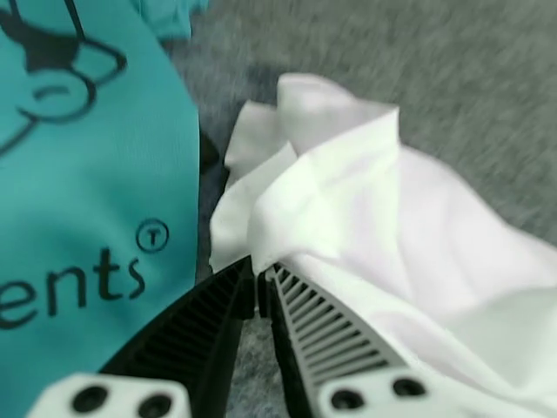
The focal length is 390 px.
Measure how far the surface at column 466, row 335 and the surface at column 321, row 266 are from each other. I need it in centimeters.
=> approximately 7.4 centimetres
What is the distance between the camera and the surface at column 423, row 171 (centimeters)?
=> approximately 16.1 centimetres
Find the depth of the surface at column 86, row 43. I need it in centimeters.
=> approximately 13.8 centimetres
Does the surface at column 466, row 335 or the surface at column 333, row 347 sit farther from the camera?
=> the surface at column 466, row 335
What's the depth of the surface at column 321, row 266 in this frame (centimeters)?
=> approximately 14.2 centimetres
depth of the surface at column 81, row 260
I need it in centimeters.
=> approximately 12.1 centimetres
is the surface at column 458, row 127 further away than 30 centimetres from cam
Yes or no?
=> no
